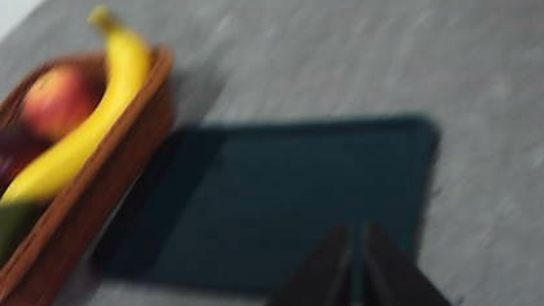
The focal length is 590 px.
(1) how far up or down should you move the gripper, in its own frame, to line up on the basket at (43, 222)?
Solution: 17.0 cm down
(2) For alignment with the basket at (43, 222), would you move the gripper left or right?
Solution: left
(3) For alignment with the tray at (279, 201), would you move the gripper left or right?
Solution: left
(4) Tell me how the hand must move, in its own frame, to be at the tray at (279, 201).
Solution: 5.7 cm left, 16.6 cm down, 29.3 cm forward
